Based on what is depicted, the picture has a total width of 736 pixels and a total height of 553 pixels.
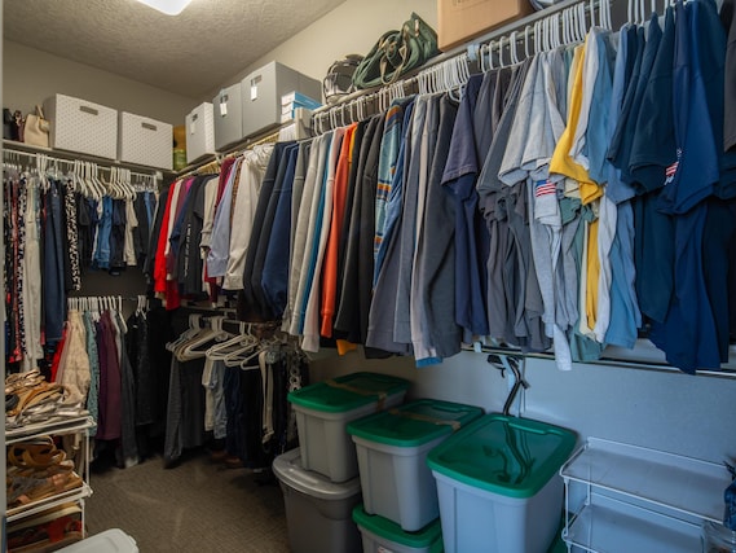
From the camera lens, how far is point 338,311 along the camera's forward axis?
1.27 m

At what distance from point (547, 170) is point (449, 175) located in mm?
241

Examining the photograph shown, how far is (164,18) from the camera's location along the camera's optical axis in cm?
250

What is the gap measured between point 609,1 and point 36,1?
297cm

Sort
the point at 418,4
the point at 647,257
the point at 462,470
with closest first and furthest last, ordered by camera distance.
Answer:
1. the point at 647,257
2. the point at 462,470
3. the point at 418,4

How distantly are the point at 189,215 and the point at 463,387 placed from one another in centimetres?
173

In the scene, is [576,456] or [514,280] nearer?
[514,280]

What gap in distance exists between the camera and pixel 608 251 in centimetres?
87

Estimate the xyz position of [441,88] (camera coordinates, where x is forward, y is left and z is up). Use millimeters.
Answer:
(1445, -268, 680)

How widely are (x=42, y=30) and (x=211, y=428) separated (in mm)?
2769

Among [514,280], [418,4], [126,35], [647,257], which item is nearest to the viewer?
[647,257]

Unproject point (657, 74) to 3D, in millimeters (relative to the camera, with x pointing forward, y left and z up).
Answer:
(821, -605, 421)

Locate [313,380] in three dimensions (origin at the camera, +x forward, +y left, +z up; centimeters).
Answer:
(248, 33, -64)

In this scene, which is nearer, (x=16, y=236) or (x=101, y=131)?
(x=16, y=236)

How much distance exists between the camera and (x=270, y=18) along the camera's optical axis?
255 centimetres

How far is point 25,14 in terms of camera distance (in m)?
2.47

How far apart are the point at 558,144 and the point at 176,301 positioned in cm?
241

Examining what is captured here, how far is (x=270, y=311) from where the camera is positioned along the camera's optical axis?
156 cm

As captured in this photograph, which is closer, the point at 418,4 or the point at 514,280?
the point at 514,280

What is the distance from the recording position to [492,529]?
1159mm

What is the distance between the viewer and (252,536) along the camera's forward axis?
1.91 m

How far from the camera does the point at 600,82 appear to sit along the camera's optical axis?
0.90 metres

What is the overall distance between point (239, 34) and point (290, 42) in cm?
33
